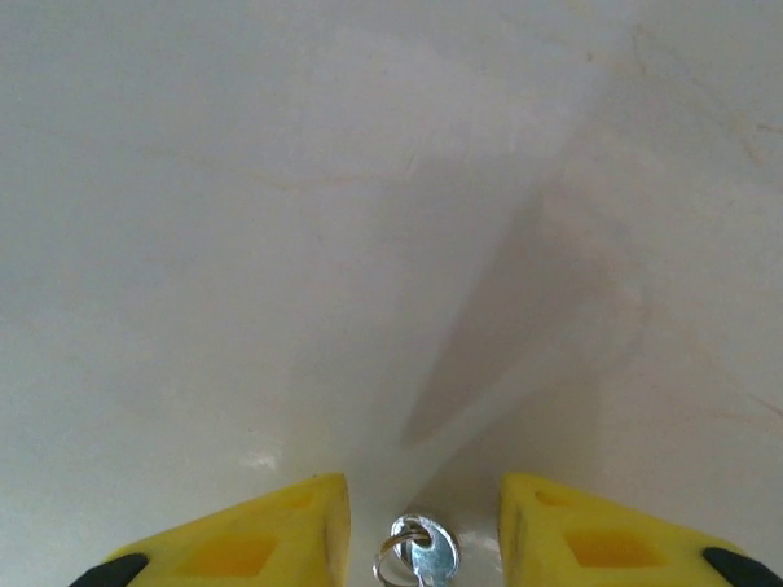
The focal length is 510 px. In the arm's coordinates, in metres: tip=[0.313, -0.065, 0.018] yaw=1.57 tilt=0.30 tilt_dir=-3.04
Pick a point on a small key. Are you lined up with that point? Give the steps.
Small key: pixel (432, 560)
Where the gripper would land: (423, 495)
Offset right in the picture ≈ 0.002 m
Offset up in the picture ≈ -0.012 m
Picture right, in the arm's axes = (cos(yaw), sin(yaw)) = (cos(1.57), sin(1.57)) = (0.001, 1.000)
Picture up, in the arm's axes = (-sin(yaw), cos(yaw)) = (-1.000, 0.001)
Move = offset right × picture right + offset up × picture up = 0.002 × (0.001, 1.000) + (-0.012) × (-1.000, 0.001) = (0.012, 0.002) m
New position = tip + move = (0.313, -0.065) + (0.012, 0.002) = (0.325, -0.063) m
Distance to move = √(0.012² + 0.002²) = 0.012 m
Lined up (within 0.02 m)? 0.012 < 0.02, so yes
